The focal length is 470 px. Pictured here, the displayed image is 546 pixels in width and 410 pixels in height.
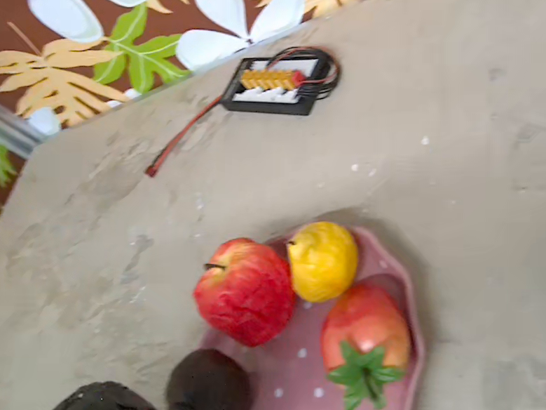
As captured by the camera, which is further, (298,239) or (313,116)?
(313,116)

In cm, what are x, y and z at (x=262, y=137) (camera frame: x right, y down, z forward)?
(-0.8, -7.4, 54.2)

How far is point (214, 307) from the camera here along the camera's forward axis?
0.363 m

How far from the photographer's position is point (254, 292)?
35.8cm

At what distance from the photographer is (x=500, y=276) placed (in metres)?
0.318

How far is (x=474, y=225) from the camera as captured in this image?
0.345 metres

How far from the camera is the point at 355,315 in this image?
307 mm

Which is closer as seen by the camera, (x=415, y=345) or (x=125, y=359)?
(x=415, y=345)

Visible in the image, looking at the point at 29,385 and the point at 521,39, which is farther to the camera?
the point at 29,385

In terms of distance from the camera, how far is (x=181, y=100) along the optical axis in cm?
68.3

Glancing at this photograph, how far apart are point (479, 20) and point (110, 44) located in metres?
0.536

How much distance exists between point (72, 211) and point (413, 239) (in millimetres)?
508

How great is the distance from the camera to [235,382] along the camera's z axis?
1.160 ft

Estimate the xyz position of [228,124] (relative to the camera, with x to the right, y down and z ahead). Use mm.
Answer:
(-49, -94, 591)

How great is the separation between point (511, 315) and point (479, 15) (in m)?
0.282

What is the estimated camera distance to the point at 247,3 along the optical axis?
63.2 centimetres

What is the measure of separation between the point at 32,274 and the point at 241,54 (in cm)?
38.4

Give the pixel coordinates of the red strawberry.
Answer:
(366,331)
